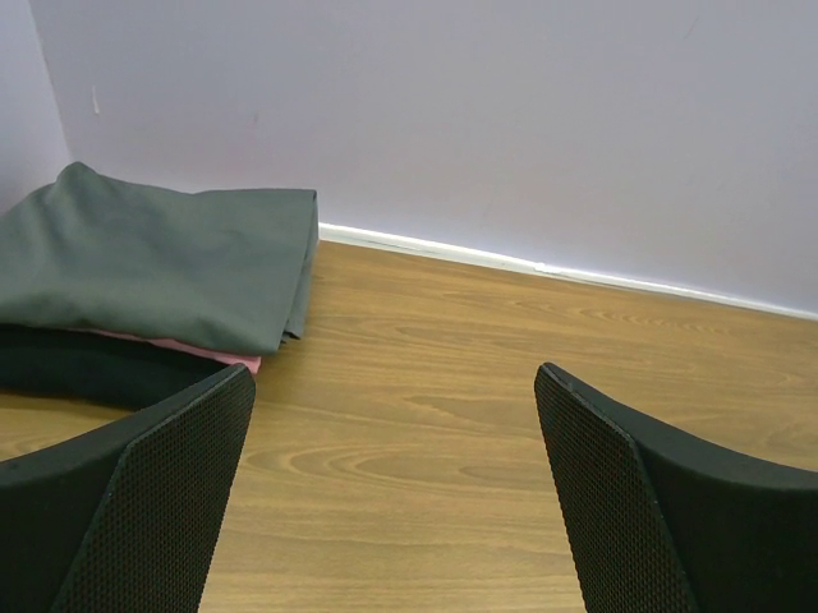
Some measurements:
Is the cloth @ (x=206, y=268) found on the right side of the jaws from the camera's view? Answer yes or no.
No
How far ahead of your fingertips is the cloth @ (x=206, y=268), counting only the way the gripper faces in centimetres?
21.8 cm
